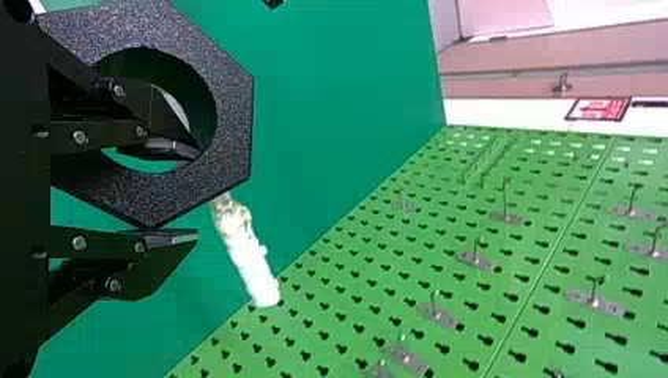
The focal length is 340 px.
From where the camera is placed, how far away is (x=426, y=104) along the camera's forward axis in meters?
1.130

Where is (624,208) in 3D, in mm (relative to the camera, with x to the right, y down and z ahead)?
(592, 34, 689)

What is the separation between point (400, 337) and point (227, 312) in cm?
39.7

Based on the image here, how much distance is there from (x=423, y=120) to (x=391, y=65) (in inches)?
9.36

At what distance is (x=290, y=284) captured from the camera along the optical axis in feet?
2.634

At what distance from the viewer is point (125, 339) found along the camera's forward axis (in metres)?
0.637

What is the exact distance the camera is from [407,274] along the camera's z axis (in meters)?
0.724

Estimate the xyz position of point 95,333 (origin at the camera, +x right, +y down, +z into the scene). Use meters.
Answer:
(-0.431, 0.253, 0.602)

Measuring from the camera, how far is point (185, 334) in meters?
0.710

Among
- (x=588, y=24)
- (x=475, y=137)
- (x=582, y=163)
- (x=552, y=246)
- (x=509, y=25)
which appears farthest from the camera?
(x=509, y=25)

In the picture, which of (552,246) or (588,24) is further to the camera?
(588,24)

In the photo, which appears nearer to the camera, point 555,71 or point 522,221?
point 522,221

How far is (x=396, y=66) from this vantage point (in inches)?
39.41

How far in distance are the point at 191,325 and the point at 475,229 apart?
65.4cm

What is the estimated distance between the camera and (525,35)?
7.001 feet

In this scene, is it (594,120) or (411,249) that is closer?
(411,249)

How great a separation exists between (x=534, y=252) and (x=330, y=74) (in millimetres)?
605

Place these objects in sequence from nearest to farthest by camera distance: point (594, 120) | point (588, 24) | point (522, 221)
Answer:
point (522, 221)
point (594, 120)
point (588, 24)

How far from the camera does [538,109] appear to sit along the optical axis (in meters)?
1.377

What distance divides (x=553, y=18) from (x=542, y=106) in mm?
1219

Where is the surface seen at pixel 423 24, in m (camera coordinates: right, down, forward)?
(0.270, -0.519, 1.045)

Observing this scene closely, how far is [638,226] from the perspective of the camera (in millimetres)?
644

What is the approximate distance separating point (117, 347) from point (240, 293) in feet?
0.816
